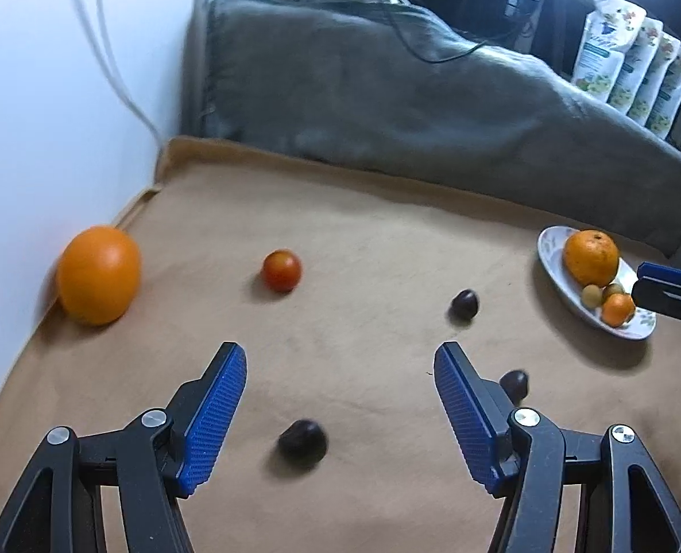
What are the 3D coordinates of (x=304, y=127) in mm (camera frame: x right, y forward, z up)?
(-42, 376, 170)

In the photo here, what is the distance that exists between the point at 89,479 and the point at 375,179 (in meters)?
0.39

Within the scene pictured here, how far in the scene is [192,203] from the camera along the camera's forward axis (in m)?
0.33

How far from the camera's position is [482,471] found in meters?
0.07

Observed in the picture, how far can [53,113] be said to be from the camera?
15.7 cm

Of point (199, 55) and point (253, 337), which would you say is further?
point (199, 55)

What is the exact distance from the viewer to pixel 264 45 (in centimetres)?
31.6

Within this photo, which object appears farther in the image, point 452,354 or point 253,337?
point 253,337

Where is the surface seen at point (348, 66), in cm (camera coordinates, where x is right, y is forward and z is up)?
(0.9, 32.4, 22.0)

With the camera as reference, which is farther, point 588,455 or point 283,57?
point 283,57

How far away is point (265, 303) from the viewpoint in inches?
10.28

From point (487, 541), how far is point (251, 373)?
0.18 metres

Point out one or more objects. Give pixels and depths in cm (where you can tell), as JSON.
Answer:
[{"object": "plate", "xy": [554, 271]}, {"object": "white wall", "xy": [3, 105]}, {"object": "red tomato", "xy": [282, 269], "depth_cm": 26.2}, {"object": "orange", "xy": [99, 274], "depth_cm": 19.5}]

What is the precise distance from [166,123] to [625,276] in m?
0.58

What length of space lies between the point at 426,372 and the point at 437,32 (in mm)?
329

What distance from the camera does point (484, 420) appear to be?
7.5cm

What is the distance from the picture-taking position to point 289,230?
32.5 centimetres

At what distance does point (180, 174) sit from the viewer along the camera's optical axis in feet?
1.16
